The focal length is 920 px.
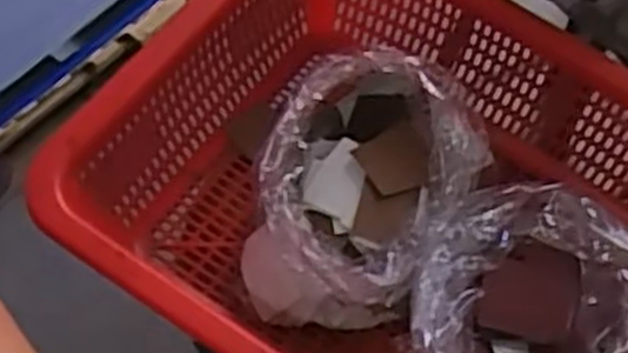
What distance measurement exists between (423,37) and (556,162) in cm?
16.5

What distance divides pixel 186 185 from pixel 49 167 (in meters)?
0.156

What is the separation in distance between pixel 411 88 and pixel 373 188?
0.097 m

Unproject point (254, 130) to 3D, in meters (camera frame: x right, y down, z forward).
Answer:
(-0.052, -0.043, 0.852)

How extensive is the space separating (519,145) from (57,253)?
31.46 inches

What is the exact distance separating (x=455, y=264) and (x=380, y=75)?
0.176 m

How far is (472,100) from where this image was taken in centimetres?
82.1

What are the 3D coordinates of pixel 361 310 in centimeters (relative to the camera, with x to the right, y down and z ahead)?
(3.9, 10.5, 73.7)

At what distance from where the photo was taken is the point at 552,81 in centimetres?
75.4

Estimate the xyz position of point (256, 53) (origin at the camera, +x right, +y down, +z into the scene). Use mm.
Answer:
(-50, -111, 840)

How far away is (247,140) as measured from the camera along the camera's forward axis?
848 mm

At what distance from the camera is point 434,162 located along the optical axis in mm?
729

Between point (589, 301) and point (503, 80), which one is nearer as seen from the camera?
point (589, 301)

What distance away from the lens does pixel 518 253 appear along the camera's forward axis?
0.705 meters

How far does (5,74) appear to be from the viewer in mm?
1381

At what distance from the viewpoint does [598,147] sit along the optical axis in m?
0.773

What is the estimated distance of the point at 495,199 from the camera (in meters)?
0.697

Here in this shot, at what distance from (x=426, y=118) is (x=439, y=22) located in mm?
102

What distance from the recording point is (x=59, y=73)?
1.426 metres
